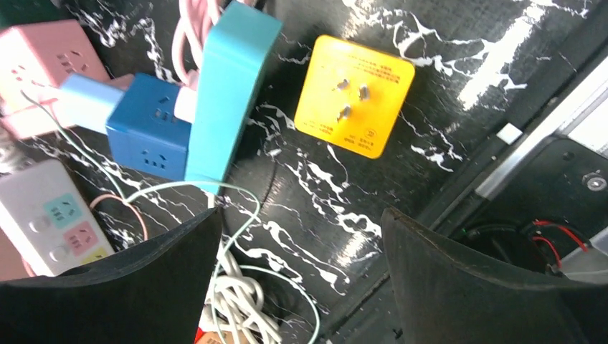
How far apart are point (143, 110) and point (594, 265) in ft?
1.173

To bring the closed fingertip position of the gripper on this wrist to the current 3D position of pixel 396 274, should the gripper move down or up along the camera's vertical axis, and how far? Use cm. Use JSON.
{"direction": "down", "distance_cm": 2.1}

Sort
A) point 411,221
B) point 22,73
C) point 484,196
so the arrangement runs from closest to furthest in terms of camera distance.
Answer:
point 411,221, point 484,196, point 22,73

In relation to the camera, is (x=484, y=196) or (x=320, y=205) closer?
(x=484, y=196)

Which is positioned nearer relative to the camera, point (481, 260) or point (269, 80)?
point (481, 260)

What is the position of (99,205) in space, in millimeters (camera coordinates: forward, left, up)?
(417, 278, -41)

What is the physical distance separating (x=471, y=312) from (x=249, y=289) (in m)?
0.308

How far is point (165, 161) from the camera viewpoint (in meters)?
0.245

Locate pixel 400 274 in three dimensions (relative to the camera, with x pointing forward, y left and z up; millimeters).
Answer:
(120, -37, -39)

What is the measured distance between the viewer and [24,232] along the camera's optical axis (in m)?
0.343

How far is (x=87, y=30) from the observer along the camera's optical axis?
305 millimetres

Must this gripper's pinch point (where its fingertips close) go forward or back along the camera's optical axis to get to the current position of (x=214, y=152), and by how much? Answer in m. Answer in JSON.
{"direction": "forward", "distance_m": 0.084}

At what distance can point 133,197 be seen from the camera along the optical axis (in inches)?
14.97

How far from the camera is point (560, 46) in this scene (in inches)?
7.45

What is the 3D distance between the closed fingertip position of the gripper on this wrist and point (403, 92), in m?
0.091

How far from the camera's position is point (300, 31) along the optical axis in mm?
238

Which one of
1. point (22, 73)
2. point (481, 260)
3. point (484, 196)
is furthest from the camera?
point (22, 73)

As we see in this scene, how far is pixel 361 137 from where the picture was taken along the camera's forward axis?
0.626 feet

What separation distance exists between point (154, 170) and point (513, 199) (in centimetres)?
28.2

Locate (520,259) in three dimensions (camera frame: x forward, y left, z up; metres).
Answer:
(0.196, -0.137, -0.054)

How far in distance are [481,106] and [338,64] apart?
11.2 cm

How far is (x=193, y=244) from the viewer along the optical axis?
11.1cm

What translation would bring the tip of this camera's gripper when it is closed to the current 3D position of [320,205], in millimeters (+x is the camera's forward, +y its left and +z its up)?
(147, -17, -10)

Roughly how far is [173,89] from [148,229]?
0.231 meters

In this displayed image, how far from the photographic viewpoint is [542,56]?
0.194 m

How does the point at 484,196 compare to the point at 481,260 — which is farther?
the point at 484,196

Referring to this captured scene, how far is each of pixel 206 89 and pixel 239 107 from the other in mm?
22
